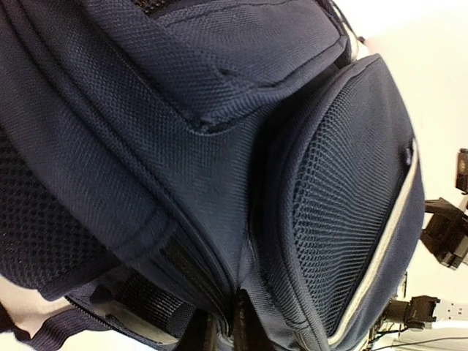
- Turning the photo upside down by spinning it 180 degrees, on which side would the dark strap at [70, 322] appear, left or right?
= right
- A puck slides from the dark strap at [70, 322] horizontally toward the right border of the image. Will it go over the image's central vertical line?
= yes
